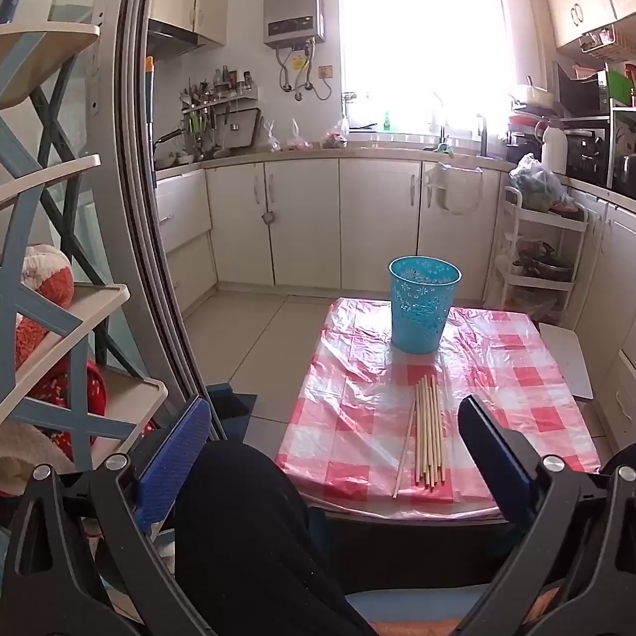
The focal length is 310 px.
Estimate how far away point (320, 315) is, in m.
1.547
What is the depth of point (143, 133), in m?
0.350
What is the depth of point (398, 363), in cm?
56.7
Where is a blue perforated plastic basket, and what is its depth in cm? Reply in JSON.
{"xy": [425, 312], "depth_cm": 52.9}
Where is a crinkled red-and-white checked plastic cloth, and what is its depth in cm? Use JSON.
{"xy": [525, 386], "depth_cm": 48.1}
